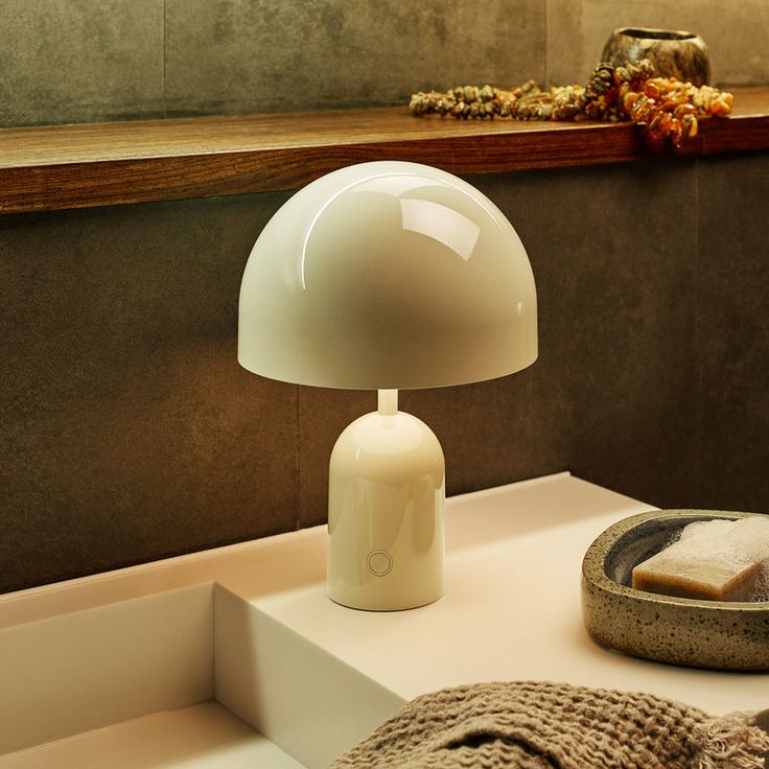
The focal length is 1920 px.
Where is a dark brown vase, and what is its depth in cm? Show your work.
Location: (661, 52)
Endpoints: (607, 40), (709, 64)
Size in pixels = √((709 − 607)² + (64 − 40)²) = 105 px
True size ≈ 8.3 cm
Distance from the camera = focal length × true size ÷ size in pixels = 1920 × 8.3 ÷ 105 = 151.8 cm
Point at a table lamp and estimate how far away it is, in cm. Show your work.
Location: (386, 333)
Endpoints: (382, 609), (389, 161)
Size in pixels = √((389 − 382)² + (609 − 161)²) = 448 px
True size ≈ 27.1 cm
Distance from the camera = focal length × true size ÷ size in pixels = 1920 × 27.1 ÷ 448 = 116.1 cm
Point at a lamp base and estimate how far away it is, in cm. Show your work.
Location: (387, 512)
Endpoints: (382, 610), (389, 391)
Size in pixels = √((389 − 382)² + (610 − 391)²) = 219 px
True size ≈ 14.0 cm
Distance from the camera = focal length × true size ÷ size in pixels = 1920 × 14.0 ÷ 219 = 122.7 cm
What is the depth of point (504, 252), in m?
1.17
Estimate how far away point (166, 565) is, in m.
1.30
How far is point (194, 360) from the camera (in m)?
1.30
